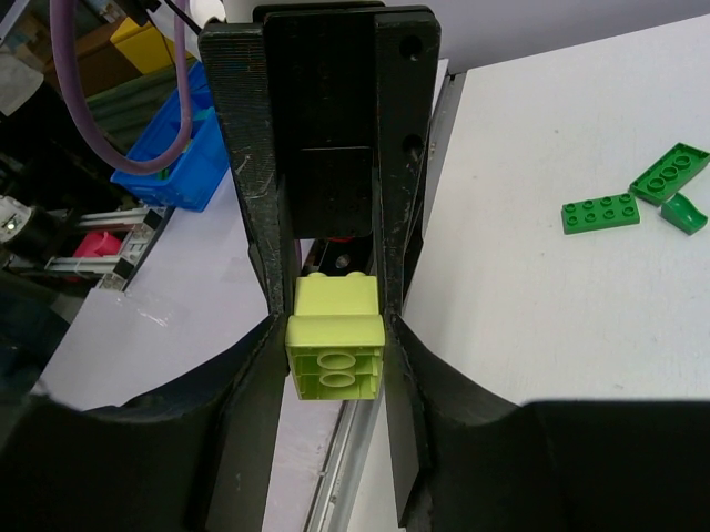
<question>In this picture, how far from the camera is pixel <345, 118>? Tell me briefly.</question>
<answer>17.4 cm.</answer>
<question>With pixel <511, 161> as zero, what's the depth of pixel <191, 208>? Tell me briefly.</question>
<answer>About 27.9 cm further away.</answer>
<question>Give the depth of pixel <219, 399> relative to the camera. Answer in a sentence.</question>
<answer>It's about 7.5 cm away.</answer>
